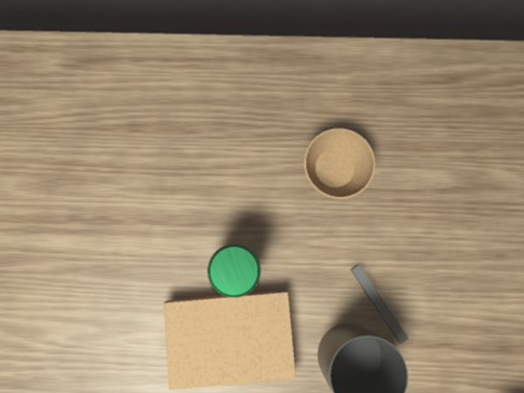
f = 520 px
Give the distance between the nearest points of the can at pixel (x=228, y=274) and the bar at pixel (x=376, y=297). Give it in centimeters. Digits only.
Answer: 13.4
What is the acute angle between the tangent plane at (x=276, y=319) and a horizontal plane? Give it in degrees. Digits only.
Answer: 0
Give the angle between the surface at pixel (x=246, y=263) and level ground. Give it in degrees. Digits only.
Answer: 0
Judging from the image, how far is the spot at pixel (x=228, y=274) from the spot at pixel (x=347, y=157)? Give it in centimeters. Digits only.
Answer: 26.6
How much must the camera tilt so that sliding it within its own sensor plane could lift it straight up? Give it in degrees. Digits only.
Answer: 84
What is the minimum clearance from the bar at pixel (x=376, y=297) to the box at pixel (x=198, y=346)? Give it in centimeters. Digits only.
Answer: 9.8
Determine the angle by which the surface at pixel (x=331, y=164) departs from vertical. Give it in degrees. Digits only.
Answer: 90
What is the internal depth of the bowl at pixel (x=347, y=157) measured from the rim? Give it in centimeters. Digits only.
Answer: 4.0
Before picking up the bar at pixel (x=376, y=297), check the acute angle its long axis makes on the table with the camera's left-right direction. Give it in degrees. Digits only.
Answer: 57
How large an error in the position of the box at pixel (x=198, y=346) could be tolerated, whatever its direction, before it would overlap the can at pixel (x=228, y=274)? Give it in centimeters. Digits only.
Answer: 0.5
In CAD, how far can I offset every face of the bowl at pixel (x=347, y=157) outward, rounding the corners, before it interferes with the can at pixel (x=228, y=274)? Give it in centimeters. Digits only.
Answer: 12.4
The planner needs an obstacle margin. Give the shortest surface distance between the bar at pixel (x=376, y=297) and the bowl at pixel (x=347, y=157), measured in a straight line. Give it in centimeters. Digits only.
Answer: 10.0
